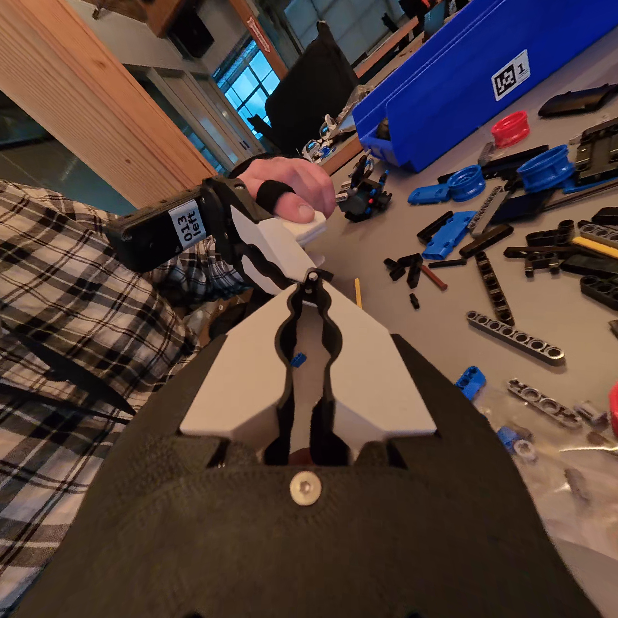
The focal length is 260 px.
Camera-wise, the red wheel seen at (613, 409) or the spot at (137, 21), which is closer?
red wheel seen at (613, 409)

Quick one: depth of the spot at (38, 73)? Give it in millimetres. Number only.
514

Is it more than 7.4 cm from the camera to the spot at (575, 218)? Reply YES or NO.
YES

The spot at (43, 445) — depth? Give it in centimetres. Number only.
20.5

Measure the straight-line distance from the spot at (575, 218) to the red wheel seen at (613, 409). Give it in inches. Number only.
5.7

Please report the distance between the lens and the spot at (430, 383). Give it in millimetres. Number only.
76

